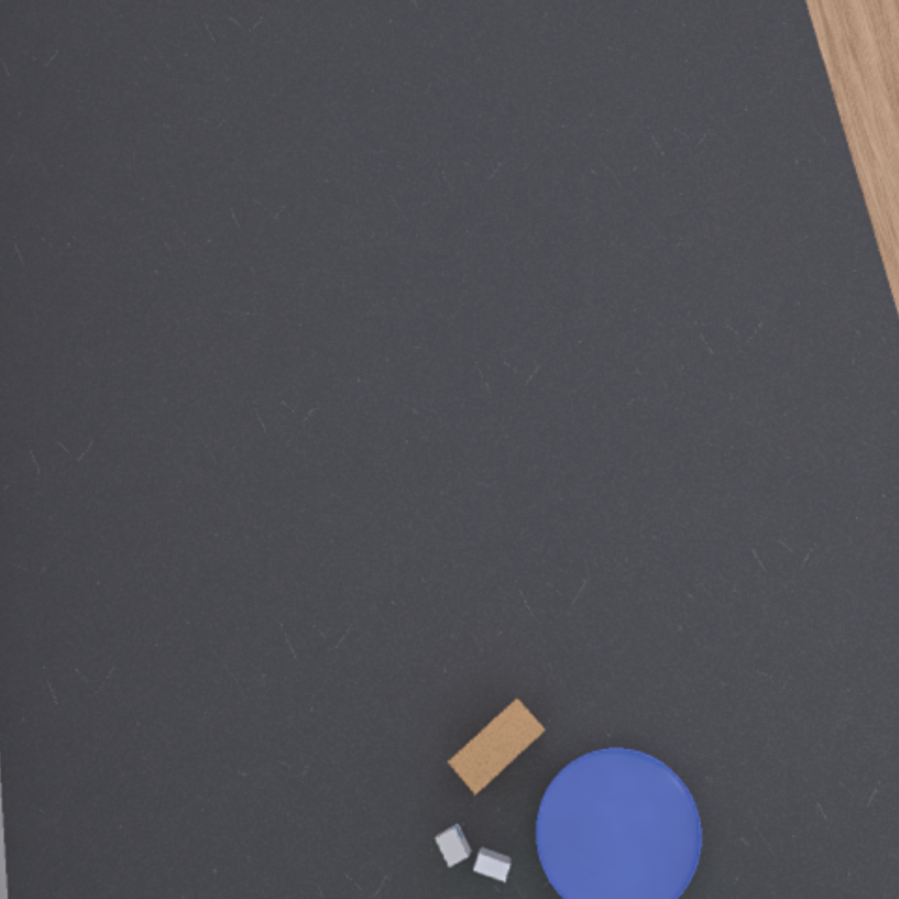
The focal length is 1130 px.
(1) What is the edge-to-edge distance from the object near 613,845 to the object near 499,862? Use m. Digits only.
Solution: 0.023
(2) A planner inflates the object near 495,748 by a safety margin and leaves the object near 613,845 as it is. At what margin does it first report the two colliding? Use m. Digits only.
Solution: 0.034
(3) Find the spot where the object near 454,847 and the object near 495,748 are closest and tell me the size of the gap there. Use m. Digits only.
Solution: 0.030
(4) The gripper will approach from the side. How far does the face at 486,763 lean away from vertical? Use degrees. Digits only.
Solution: 90
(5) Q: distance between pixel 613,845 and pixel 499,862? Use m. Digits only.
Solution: 0.113
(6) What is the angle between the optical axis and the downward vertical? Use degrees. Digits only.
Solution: 16
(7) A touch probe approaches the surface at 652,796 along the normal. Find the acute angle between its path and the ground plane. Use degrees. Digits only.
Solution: 90
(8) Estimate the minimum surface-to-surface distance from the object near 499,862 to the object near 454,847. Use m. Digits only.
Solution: 0.007
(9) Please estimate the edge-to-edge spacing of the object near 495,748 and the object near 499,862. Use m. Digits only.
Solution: 0.043
